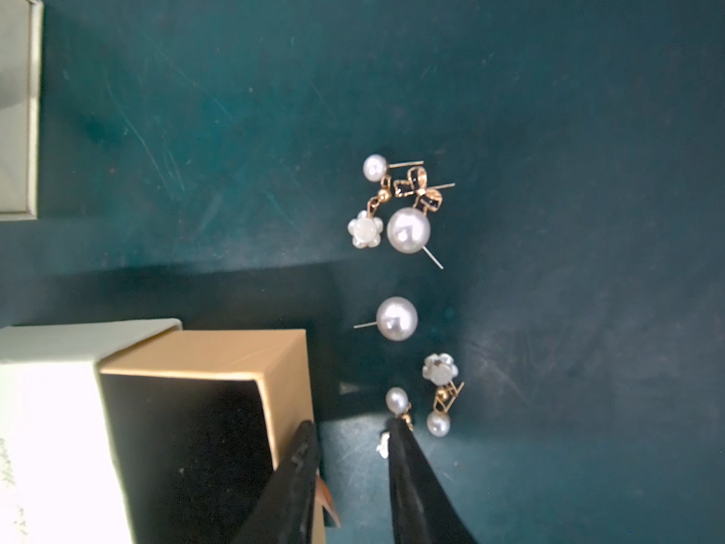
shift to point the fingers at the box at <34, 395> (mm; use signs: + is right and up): [-98, 11]
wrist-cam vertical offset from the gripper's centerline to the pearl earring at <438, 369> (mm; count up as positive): 10
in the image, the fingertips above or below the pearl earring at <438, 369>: below
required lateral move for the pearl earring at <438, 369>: right
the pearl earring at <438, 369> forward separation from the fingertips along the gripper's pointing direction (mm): 20
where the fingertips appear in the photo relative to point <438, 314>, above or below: below
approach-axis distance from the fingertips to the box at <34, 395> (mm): 7
